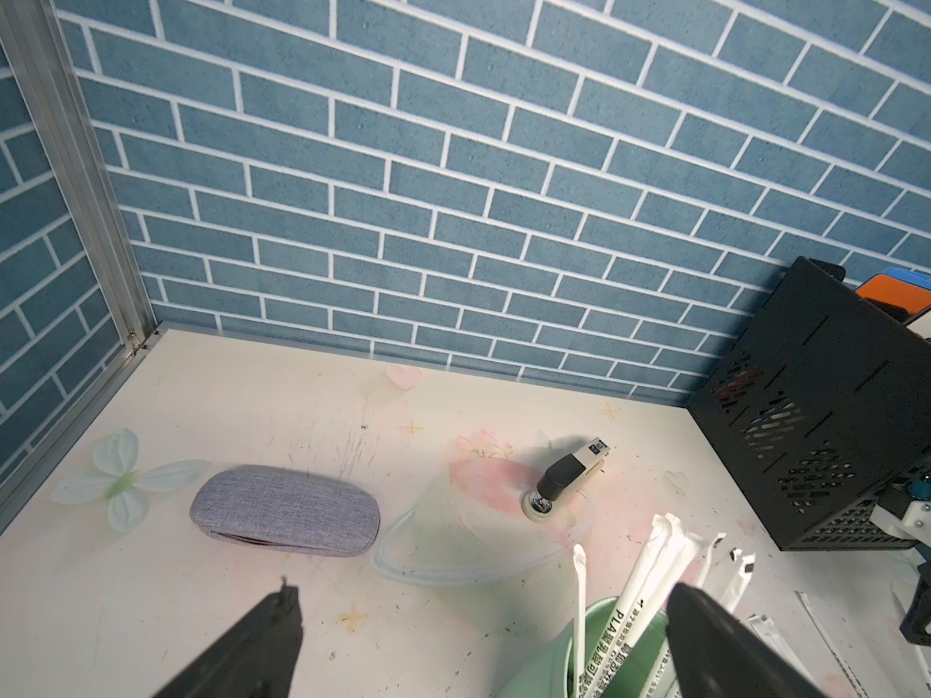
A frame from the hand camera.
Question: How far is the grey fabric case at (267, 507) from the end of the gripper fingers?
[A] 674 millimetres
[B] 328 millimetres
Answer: B

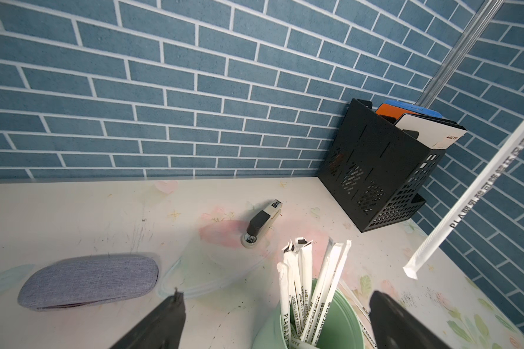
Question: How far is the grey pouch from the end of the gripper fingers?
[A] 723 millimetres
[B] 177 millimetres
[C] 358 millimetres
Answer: C

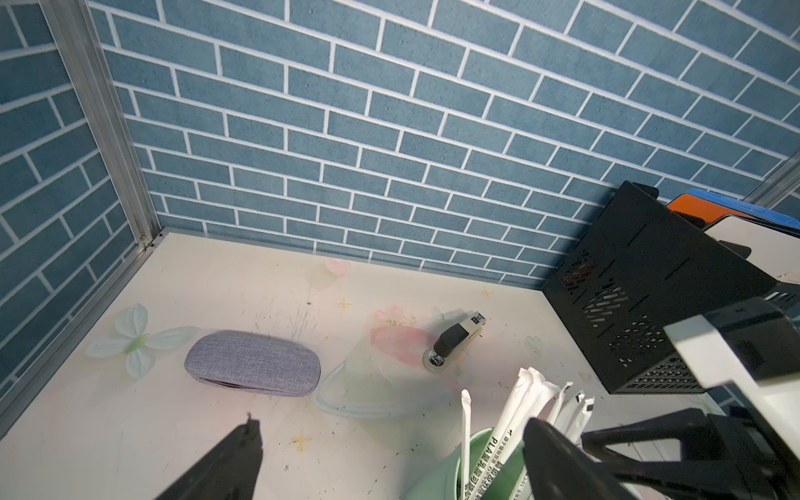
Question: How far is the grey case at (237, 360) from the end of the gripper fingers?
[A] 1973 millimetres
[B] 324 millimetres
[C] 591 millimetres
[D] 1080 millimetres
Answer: B

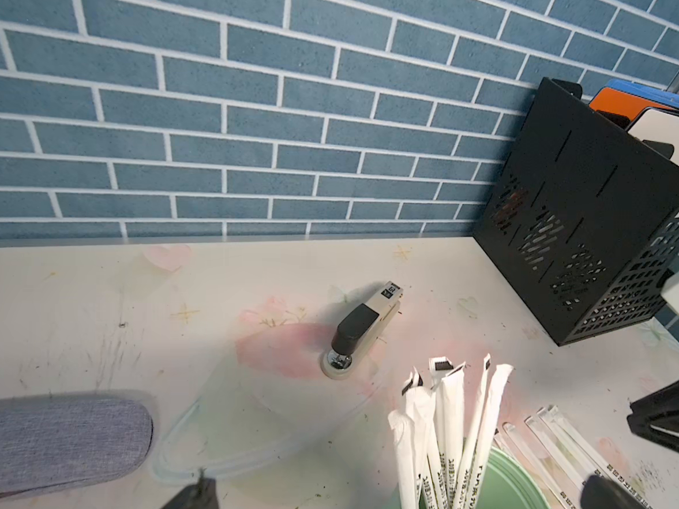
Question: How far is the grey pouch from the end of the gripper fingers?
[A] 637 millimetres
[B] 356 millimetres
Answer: B

